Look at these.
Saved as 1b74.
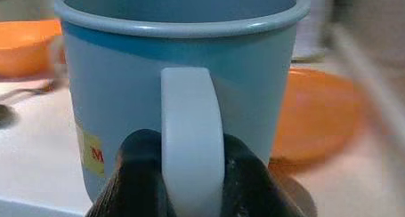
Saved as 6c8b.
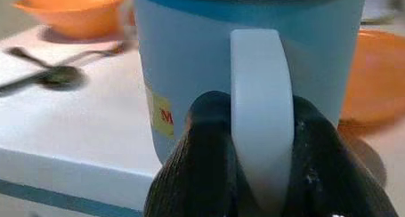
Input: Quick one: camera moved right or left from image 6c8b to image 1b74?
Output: Right.
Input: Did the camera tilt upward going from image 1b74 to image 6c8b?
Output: No.
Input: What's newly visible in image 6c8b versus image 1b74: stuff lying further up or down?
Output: Down.
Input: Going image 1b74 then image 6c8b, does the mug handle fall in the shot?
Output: No.
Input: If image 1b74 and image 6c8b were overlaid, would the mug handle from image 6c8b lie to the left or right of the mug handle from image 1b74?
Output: Right.
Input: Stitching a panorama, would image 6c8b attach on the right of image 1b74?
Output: No.
